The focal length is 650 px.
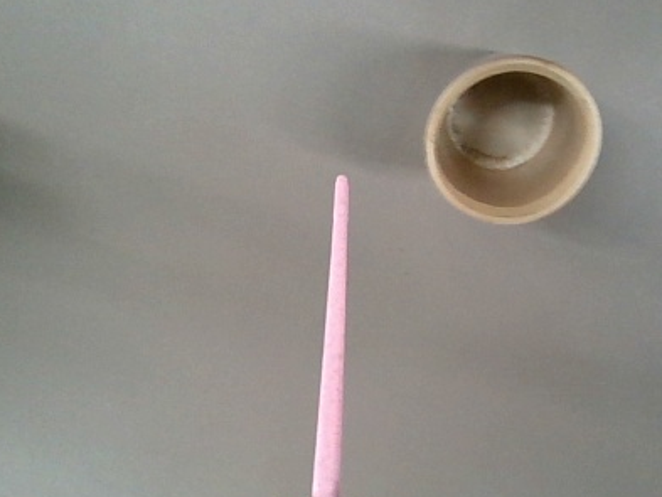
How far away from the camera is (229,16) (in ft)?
1.480

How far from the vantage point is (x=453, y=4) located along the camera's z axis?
42.3cm

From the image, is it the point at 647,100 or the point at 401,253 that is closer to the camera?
the point at 647,100

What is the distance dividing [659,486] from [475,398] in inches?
6.61

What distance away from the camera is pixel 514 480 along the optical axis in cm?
51.6

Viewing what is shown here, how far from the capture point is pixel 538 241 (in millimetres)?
457

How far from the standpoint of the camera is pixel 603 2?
407 mm

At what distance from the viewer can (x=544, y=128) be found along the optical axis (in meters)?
0.425

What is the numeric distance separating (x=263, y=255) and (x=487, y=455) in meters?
0.242

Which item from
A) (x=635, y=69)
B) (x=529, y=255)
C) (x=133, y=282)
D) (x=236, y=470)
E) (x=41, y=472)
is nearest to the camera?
(x=635, y=69)

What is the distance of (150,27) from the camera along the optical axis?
0.462 m

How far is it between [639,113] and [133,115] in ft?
1.138

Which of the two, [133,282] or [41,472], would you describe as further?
[41,472]

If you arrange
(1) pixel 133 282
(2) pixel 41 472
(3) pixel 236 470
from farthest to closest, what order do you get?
(2) pixel 41 472
(3) pixel 236 470
(1) pixel 133 282

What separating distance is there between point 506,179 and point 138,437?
0.382m

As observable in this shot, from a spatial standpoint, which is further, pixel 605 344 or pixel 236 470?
pixel 236 470

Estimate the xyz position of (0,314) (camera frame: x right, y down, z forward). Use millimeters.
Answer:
(-274, 56, 554)

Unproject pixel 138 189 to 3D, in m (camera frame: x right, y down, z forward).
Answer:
(-0.142, -0.043, 0.499)

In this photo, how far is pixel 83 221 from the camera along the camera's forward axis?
1.689ft

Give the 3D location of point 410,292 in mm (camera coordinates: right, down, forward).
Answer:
(60, 33, 486)

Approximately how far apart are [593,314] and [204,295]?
0.970 feet

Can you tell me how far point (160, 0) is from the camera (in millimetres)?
456

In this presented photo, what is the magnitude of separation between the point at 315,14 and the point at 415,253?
175 mm
